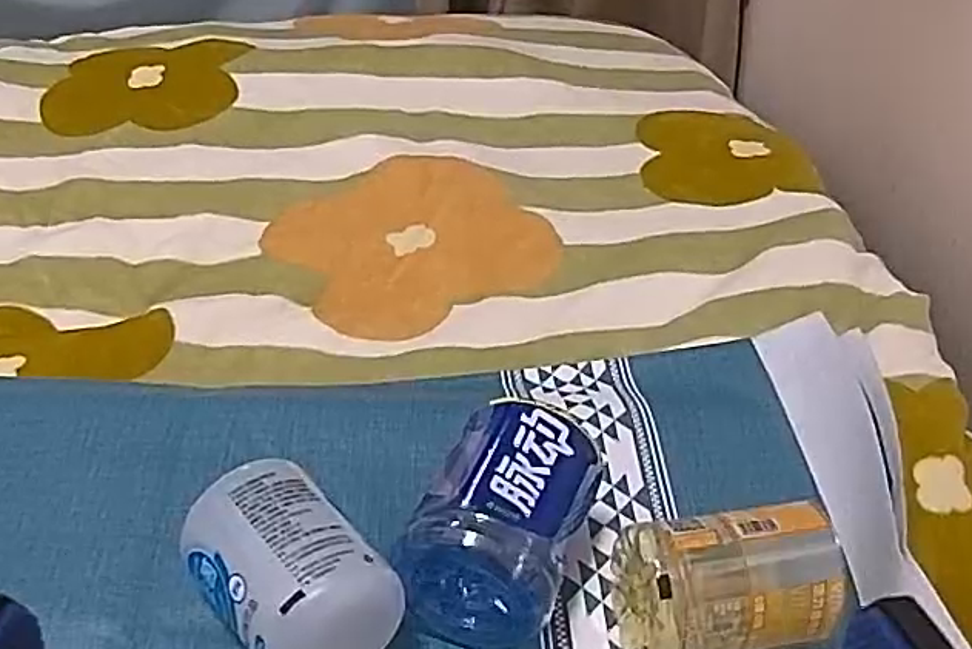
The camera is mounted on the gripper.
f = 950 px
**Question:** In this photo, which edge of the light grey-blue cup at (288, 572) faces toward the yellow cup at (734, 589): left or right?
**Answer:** right

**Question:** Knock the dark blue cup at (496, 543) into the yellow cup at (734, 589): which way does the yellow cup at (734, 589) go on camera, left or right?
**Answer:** right

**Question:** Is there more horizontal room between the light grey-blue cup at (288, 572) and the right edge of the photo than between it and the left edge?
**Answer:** yes

